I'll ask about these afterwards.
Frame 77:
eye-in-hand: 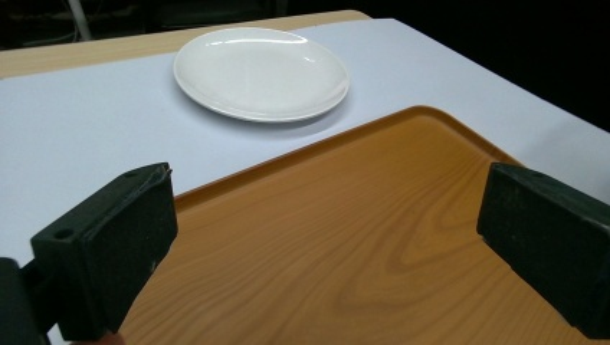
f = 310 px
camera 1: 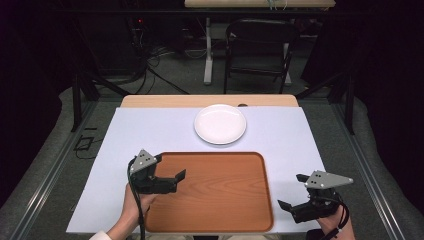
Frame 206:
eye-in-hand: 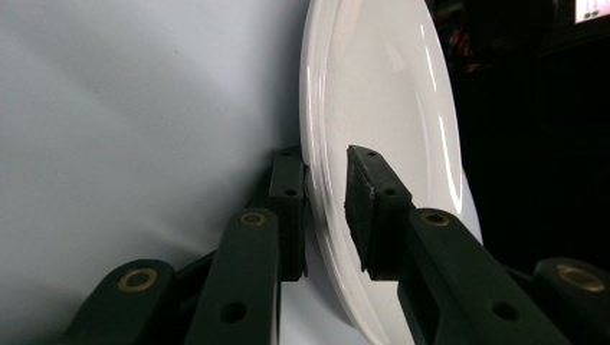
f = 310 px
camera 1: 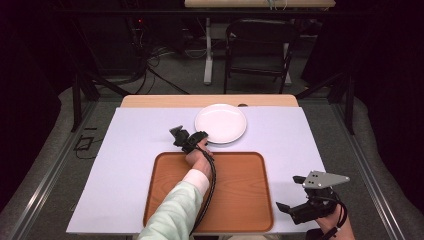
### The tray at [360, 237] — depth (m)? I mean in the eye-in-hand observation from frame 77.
~0.238 metres

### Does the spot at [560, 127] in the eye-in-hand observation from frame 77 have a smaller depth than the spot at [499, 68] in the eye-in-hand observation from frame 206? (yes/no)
yes

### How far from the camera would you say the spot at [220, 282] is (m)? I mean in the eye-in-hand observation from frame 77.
~0.199 metres

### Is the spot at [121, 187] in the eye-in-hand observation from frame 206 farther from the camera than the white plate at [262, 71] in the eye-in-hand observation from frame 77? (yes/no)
no

